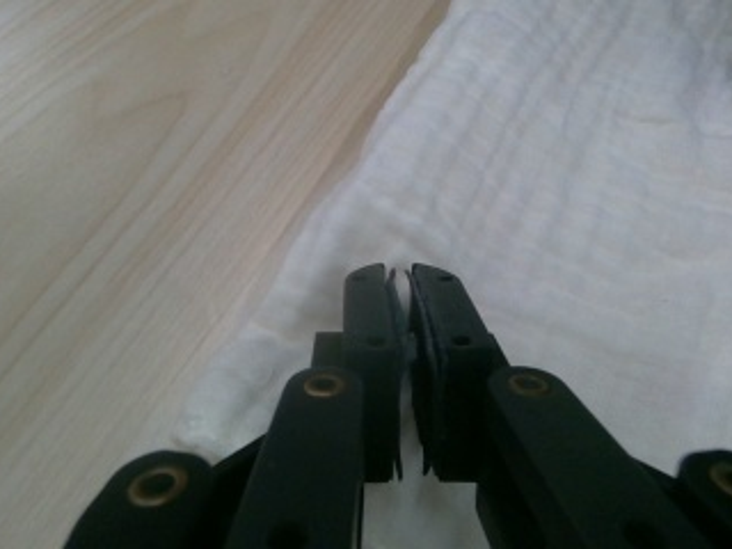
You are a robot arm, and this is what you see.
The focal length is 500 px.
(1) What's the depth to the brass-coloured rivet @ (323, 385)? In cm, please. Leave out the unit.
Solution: 7
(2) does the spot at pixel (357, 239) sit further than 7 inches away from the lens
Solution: no
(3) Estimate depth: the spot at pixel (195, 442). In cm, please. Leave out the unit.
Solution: 9
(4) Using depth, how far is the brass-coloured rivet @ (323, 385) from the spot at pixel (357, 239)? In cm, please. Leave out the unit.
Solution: 4
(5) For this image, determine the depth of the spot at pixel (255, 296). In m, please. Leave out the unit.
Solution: 0.12
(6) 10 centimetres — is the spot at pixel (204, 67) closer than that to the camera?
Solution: no
